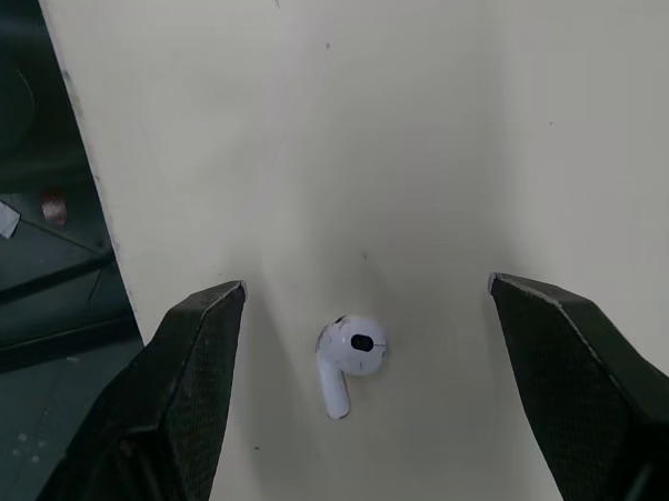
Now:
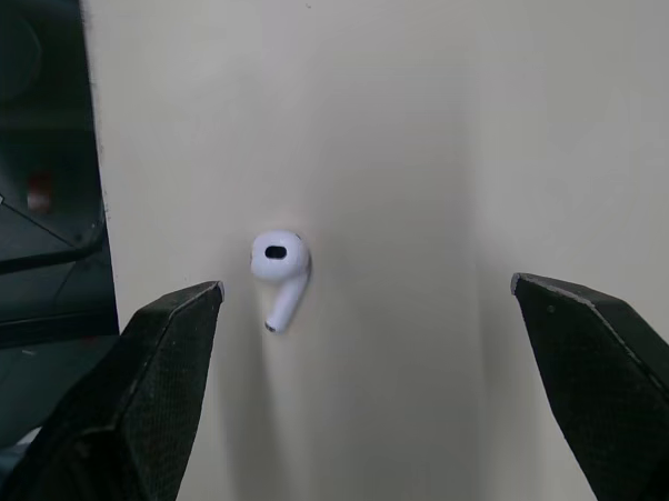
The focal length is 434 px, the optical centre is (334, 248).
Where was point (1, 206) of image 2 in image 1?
[20, 222]
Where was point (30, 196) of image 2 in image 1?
[45, 207]
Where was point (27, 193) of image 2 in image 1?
[42, 206]
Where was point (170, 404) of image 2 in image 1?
on the gripper
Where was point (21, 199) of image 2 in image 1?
[37, 213]
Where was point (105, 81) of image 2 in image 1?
[107, 162]
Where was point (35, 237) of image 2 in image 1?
[57, 248]
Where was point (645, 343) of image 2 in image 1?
on the gripper
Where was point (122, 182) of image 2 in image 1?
[146, 269]
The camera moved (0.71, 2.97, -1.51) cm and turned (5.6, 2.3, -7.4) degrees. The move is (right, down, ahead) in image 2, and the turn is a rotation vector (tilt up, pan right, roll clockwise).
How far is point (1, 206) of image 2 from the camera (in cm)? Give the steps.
Match in image 1: (20, 222)
Lens distortion: small
Without the rotation = (20, 222) rotated by (-5.6, -2.3, 7.4) degrees = (-2, 222)
Parallax in y = 222 - 206 = 16 px
Pixels from centre = 222 - 248 = -26 px
Depth = (focal length × move down - pixels from centre × move ahead) / parallax = (434 × 2.97 - (-26) × (-1.51)) / 16 = (1288.98 - 39.26) / 16 = 1249.72 / 16 = 78.1 cm
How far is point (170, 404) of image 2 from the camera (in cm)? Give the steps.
Match in image 1: it moves with the camera, so can't triangulate
Estimated depth ≈ 7.0 cm
